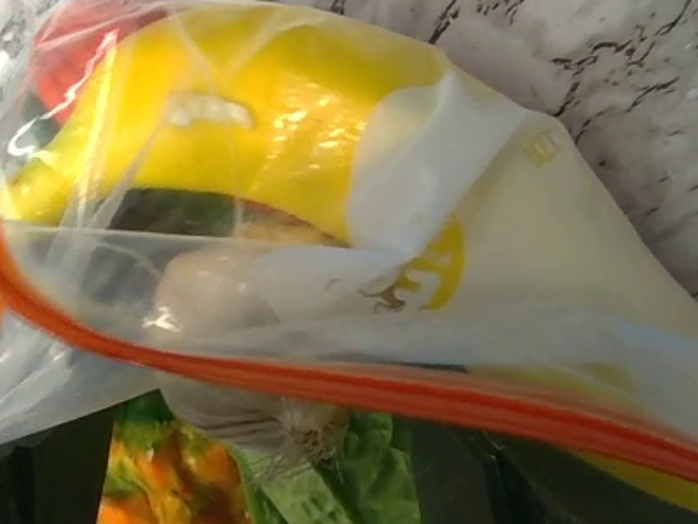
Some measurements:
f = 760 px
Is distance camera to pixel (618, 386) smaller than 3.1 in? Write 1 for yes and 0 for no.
0
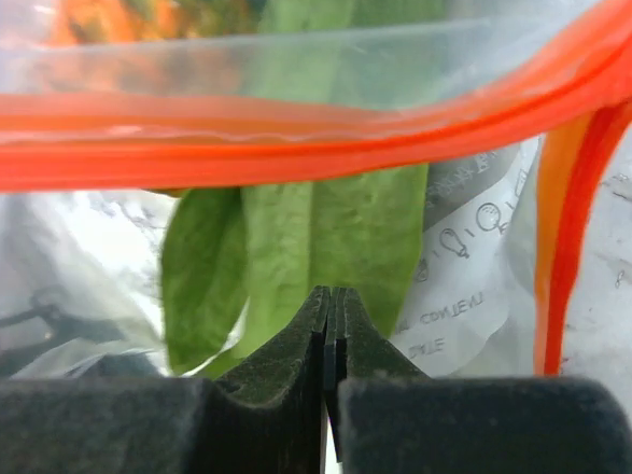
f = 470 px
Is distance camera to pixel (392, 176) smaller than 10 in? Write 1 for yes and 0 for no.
1
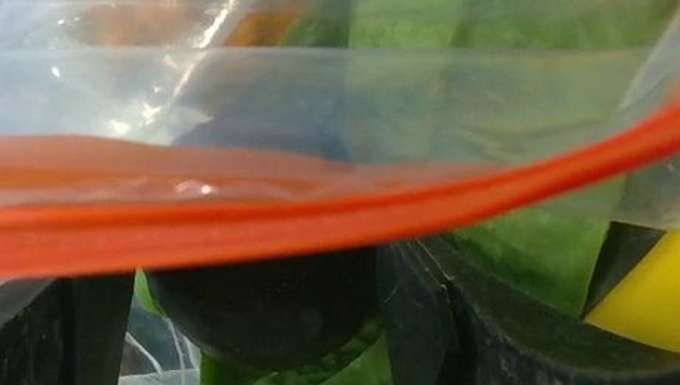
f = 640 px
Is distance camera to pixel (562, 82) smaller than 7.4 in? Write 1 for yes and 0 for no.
1
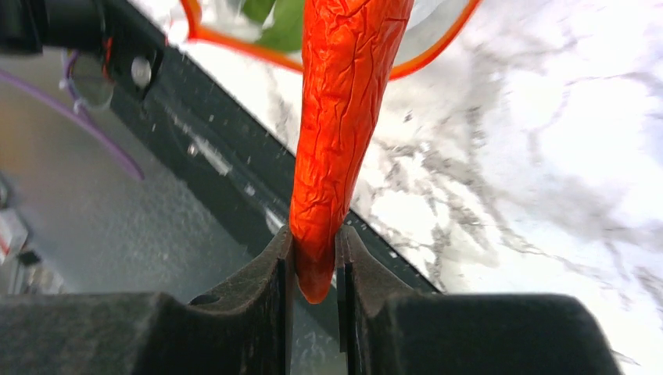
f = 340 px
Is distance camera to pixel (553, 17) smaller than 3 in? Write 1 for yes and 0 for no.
0
